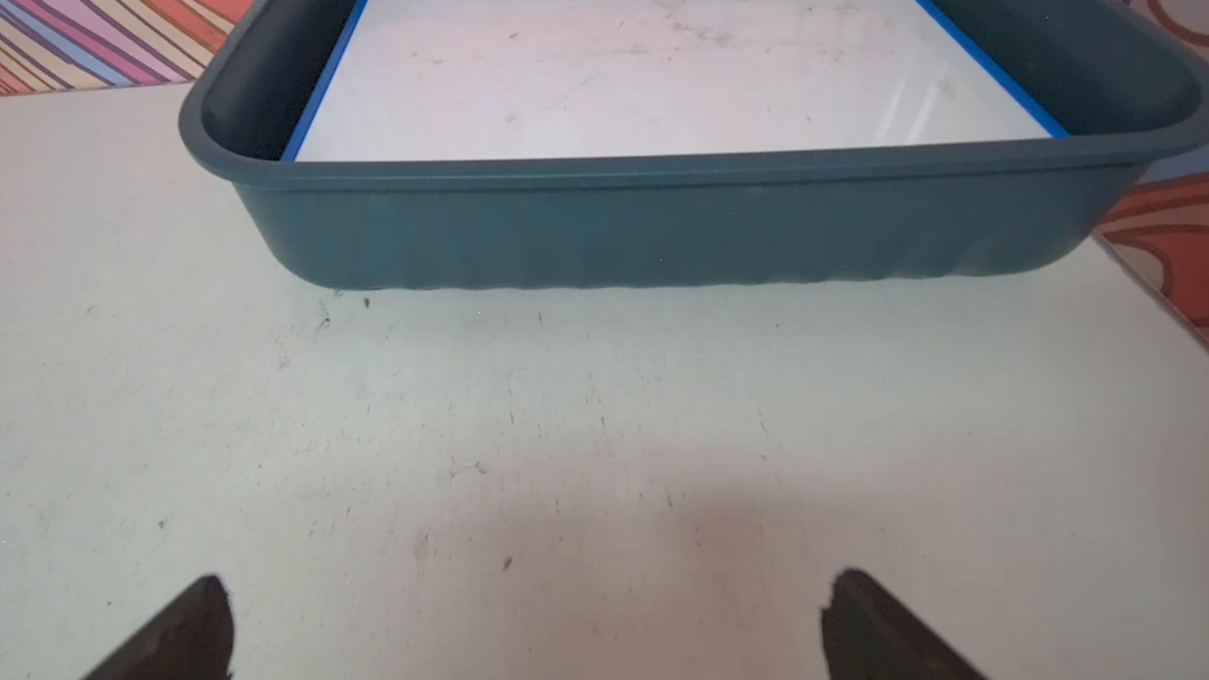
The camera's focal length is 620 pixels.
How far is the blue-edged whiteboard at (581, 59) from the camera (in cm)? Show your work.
True size: about 30.3 cm
Opposite edges: (327, 70), (972, 44)
Apparent size = sqrt((972 - 327)^2 + (70 - 44)^2) = 646 px
Depth = focal length * true size / apparent size = 620 * 30.3 / 646 = 29.1 cm
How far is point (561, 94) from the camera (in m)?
0.274
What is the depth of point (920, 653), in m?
0.075
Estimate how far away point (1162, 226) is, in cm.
29.6
